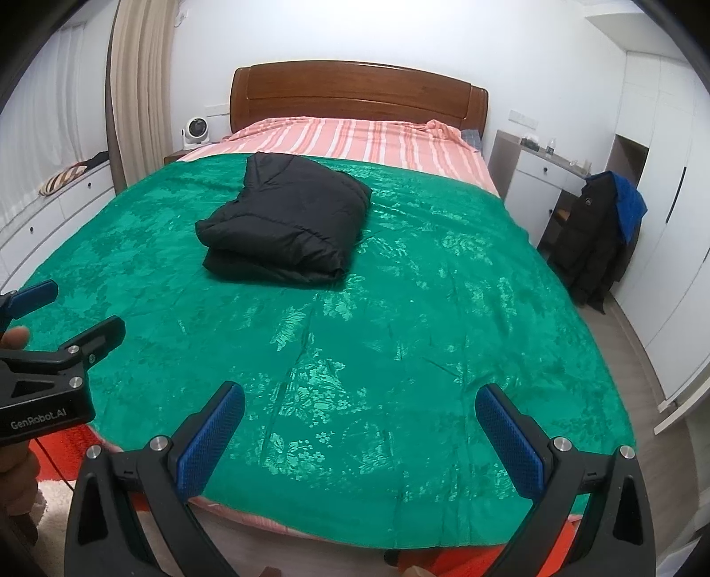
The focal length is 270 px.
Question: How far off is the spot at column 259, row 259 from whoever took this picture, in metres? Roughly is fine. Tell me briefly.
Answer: Along the camera's viewing axis, the spot at column 259, row 259 is 0.45 m out.

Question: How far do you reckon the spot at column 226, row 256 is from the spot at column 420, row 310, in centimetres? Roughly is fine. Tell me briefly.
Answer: The spot at column 226, row 256 and the spot at column 420, row 310 are 36 cm apart.

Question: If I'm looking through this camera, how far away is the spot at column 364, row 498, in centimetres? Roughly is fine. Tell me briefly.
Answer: Along the camera's viewing axis, the spot at column 364, row 498 is 26 cm out.

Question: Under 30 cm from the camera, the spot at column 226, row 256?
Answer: no

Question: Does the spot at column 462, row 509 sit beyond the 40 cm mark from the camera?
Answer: no

